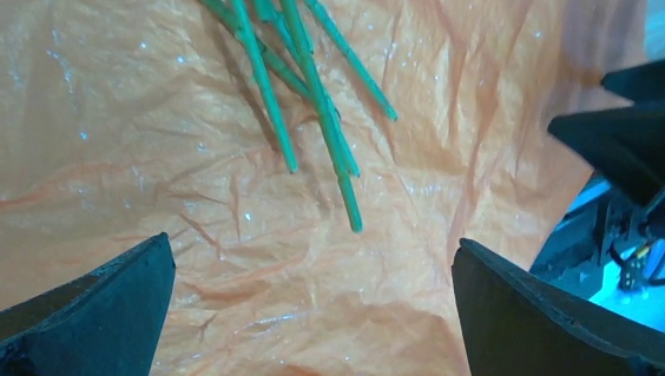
Estimate the distance that separates the spot at pixel [13, 104] and the spot at pixel [564, 41]. Give it in mm.
330 millimeters.
Are the camera and the spot at pixel [13, 104] separated by more than 300 millimeters?
No.
Estimate depth: the spot at pixel [280, 15]. Give it in mm.
203 millimeters.
Distance from camera to the spot at pixel [564, 41] minus distance to the spot at pixel [482, 345]: what is it (mm)?
226 millimeters.
For this image, determine the depth of the spot at pixel [621, 39]. Give it in mm.
400 millimeters.
The spot at pixel [505, 21] closer than 200 millimeters to the lens?
No.
